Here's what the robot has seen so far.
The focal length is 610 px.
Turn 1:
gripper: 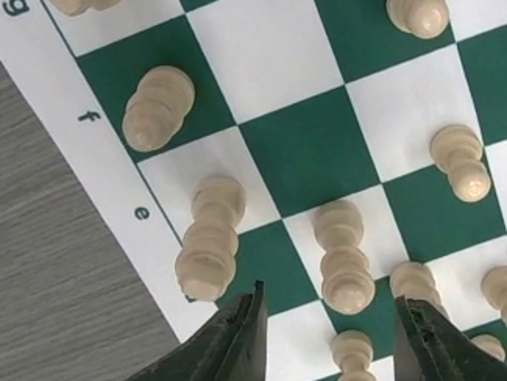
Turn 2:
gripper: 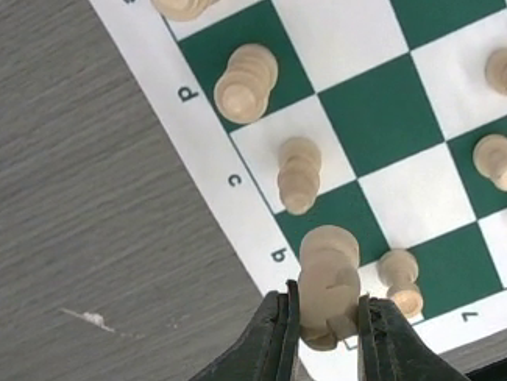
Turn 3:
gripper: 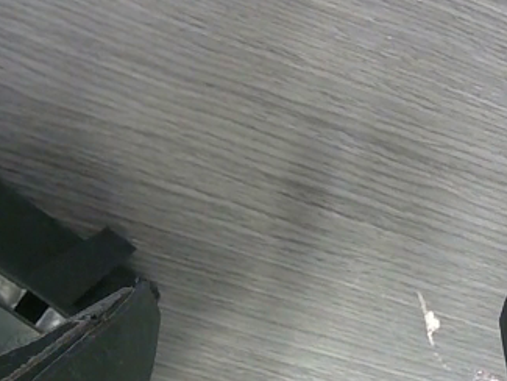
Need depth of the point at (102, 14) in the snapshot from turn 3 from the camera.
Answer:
Maybe 23.6 cm.
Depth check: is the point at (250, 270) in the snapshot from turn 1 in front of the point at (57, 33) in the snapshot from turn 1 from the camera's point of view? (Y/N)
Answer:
N
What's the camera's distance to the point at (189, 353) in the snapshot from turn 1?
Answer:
Roughly 10.2 cm from the viewpoint.
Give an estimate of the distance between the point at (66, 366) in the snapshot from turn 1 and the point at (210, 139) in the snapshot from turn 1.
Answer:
11.4 cm
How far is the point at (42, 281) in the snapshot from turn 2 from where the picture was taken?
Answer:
It's 27.2 cm away.
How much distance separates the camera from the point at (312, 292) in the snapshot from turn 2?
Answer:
About 14.9 cm.
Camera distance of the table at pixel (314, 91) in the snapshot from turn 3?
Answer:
Its depth is about 23.3 cm.
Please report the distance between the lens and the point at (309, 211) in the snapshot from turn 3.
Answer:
That's 23.9 cm.
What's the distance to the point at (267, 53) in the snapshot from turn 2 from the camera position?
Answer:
The point at (267, 53) in the snapshot from turn 2 sits about 21.7 cm away.
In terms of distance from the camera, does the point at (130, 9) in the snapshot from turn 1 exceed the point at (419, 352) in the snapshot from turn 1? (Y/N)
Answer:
Y
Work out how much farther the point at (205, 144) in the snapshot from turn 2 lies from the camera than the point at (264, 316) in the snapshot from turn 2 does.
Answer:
The point at (205, 144) in the snapshot from turn 2 is 11.7 cm farther back.
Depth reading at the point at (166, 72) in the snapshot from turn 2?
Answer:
The camera is 23.0 cm from the point at (166, 72) in the snapshot from turn 2.
